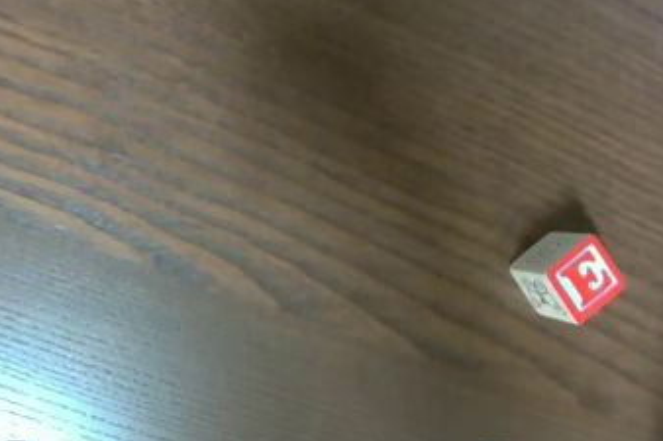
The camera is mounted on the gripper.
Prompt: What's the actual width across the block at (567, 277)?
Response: 0.040 metres

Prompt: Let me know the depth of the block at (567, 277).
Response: 0.279 metres

